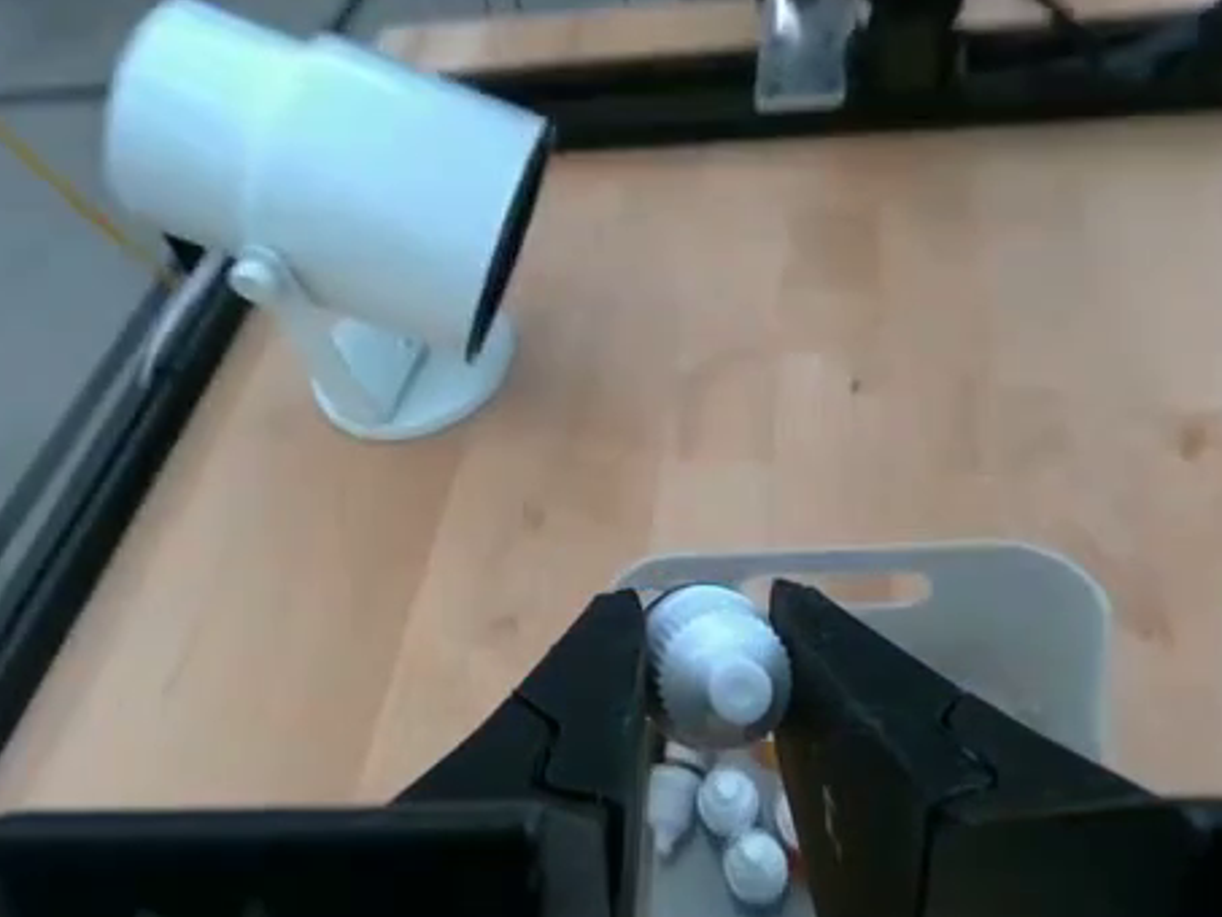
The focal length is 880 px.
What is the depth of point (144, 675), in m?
0.362
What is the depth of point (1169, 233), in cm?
41.9
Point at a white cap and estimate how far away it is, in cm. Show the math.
Location: (726, 791)
Opposite edges: (728, 767), (728, 837)
Apparent size = 837 - 767 = 70 px
Actual size ≈ 2.1 cm
Distance = focal length × actual size / apparent size = 880 × 2.1 / 70 = 26.4 cm
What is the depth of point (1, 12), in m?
3.145
